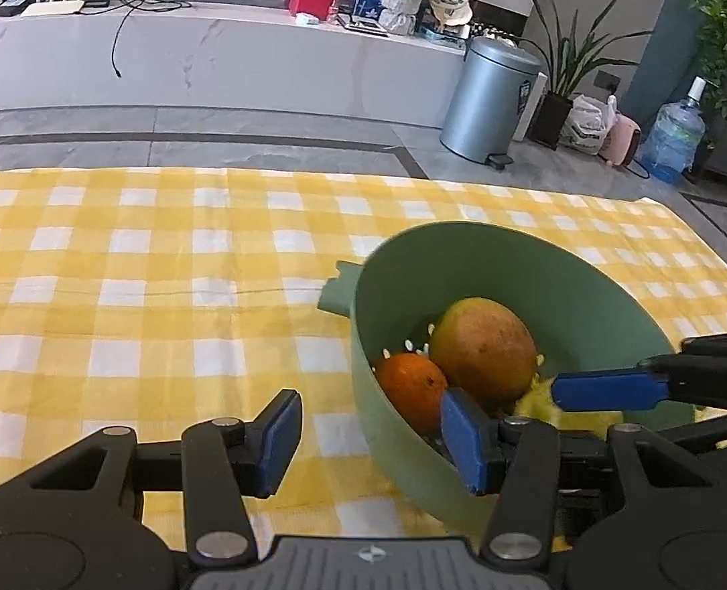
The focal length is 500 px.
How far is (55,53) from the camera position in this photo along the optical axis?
3.826 feet

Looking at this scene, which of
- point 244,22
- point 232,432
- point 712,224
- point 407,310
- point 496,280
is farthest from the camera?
point 712,224

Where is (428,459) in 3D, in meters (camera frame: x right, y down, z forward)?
(0.024, 0.061, 0.177)

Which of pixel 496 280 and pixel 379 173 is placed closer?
pixel 496 280

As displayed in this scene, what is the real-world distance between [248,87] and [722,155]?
8.486ft

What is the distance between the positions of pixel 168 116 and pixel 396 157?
0.722 metres

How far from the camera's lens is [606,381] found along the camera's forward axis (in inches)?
7.58

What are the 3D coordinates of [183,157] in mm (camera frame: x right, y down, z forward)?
(-479, -362, 1233)

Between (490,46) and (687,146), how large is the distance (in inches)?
53.84

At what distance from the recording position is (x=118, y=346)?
0.878 ft

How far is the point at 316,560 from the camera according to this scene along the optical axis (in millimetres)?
58

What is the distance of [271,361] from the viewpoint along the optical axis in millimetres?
289

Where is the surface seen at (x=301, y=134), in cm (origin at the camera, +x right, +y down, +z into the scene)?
(-19.0, -49.3, 147.6)

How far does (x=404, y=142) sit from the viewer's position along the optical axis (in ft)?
5.300

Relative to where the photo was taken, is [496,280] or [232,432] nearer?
[232,432]

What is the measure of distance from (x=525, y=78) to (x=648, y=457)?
1624 mm

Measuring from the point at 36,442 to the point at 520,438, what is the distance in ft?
0.760

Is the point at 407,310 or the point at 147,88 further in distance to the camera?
the point at 147,88

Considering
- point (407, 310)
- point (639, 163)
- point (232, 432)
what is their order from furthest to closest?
point (639, 163) → point (407, 310) → point (232, 432)

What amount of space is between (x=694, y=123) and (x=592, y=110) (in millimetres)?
624

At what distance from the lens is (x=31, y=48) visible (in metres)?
1.125

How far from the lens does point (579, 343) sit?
312mm

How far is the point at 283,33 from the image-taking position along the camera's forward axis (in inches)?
54.42
